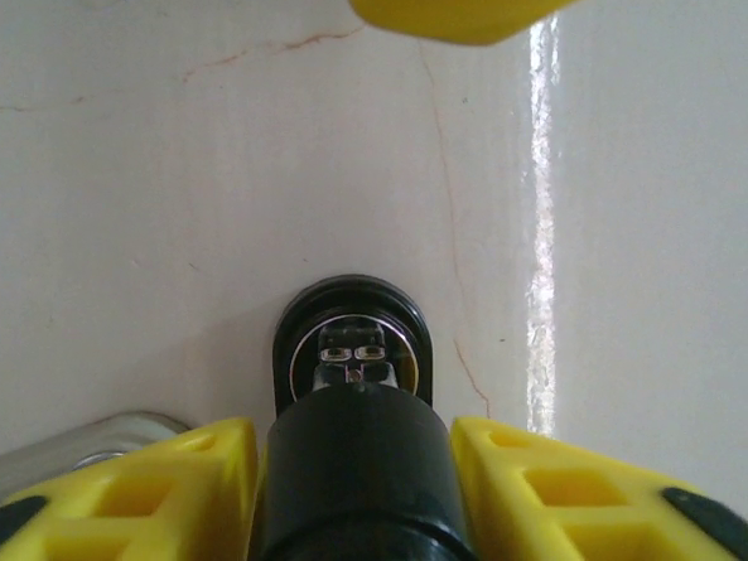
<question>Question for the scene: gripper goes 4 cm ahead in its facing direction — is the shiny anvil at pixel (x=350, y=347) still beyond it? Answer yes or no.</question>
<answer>no</answer>
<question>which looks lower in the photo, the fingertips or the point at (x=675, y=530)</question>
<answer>In the photo, the point at (x=675, y=530) appears lower than the fingertips.</answer>
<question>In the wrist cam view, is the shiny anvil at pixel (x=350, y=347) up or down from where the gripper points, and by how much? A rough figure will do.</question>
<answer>You need 1 cm up.</answer>
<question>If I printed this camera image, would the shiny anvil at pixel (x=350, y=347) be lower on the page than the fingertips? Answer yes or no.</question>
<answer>No.</answer>
